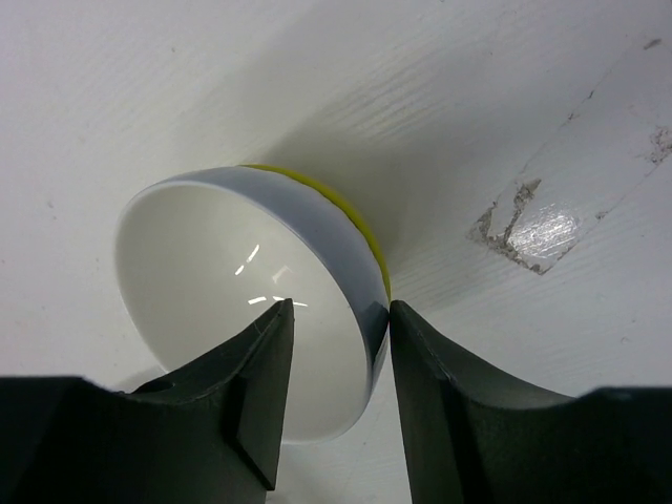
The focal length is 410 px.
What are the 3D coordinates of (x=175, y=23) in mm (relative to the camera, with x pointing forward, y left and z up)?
(202, 83, 116)

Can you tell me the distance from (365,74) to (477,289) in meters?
0.12

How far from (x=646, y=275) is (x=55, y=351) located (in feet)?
1.28

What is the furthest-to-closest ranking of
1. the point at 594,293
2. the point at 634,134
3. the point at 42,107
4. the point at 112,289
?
the point at 112,289, the point at 42,107, the point at 594,293, the point at 634,134

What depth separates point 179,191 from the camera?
0.16 meters

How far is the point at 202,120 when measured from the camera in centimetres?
21.7

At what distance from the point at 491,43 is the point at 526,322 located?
0.448 feet

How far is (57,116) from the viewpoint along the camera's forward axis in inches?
9.31

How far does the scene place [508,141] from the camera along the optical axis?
0.19 meters

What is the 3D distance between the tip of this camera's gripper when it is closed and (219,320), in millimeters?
80

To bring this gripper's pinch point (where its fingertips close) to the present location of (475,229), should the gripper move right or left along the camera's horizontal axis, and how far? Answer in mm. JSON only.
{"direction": "right", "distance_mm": 66}

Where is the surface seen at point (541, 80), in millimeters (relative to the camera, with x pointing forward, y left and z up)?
(175, -84, 76)

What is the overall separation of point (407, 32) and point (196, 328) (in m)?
0.17

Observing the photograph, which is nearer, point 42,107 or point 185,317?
point 185,317

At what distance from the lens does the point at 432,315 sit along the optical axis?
228 mm

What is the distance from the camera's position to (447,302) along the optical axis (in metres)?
0.22

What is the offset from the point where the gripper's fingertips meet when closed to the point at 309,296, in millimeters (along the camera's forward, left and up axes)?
(58, 16, -1)

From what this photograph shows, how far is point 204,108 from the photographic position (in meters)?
0.21

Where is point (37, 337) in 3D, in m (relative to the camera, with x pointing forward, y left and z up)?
(0.312, 0.235, -0.060)

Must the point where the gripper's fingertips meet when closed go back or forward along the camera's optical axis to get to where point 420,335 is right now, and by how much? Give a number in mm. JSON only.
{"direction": "back", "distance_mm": 45}

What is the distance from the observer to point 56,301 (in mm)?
293

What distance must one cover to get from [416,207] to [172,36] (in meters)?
0.15

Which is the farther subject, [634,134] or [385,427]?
[385,427]

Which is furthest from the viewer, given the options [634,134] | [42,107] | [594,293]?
[42,107]

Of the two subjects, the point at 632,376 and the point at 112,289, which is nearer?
the point at 632,376

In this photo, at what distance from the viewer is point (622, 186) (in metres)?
0.18

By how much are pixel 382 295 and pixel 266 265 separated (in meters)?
0.08
